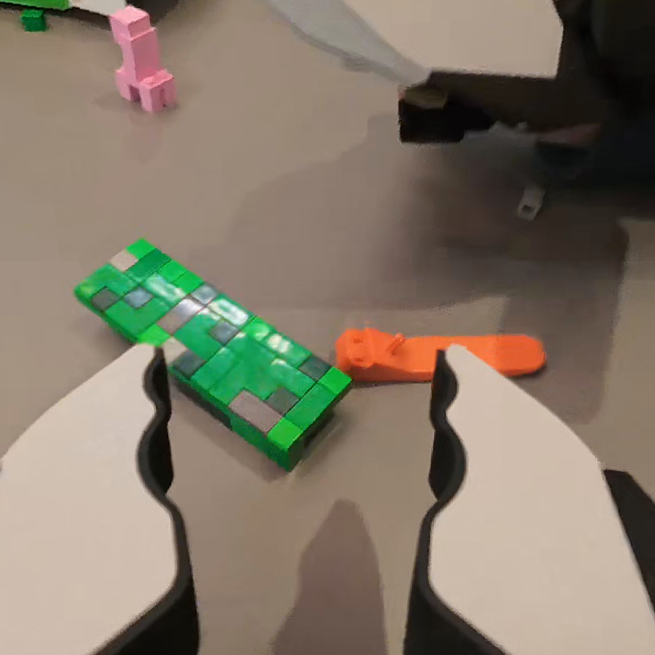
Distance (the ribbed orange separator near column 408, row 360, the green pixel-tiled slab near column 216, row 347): 66 millimetres
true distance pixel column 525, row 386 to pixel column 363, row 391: 58 millimetres
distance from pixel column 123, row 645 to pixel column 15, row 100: 312 millimetres
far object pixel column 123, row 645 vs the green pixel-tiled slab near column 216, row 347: the green pixel-tiled slab near column 216, row 347
